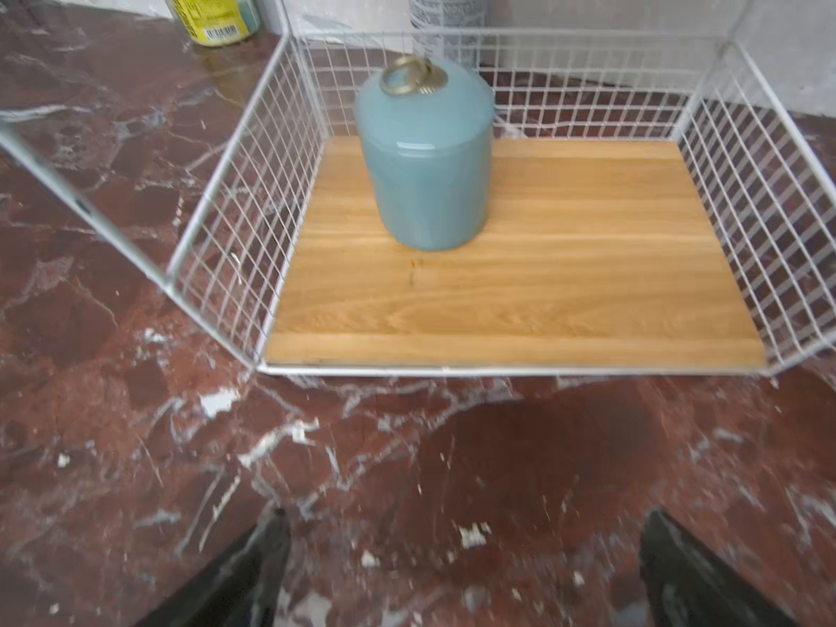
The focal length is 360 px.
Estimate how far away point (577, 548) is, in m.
0.17
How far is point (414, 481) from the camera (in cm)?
18.6
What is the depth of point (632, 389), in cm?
21.0
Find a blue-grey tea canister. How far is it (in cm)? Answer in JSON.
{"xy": [423, 104], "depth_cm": 17.1}
